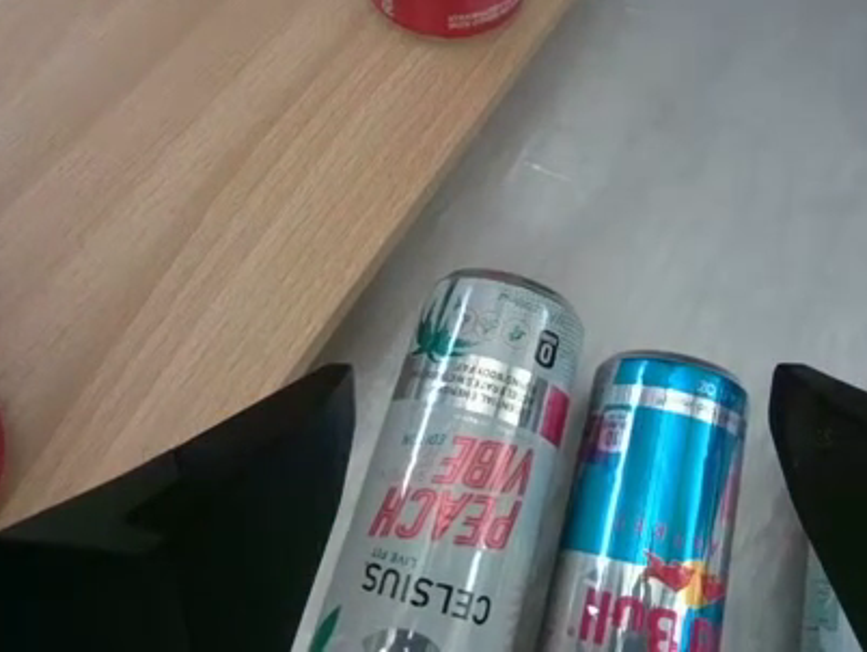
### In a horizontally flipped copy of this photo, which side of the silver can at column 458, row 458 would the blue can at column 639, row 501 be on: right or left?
left

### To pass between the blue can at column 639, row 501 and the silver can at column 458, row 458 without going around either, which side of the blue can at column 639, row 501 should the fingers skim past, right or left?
left

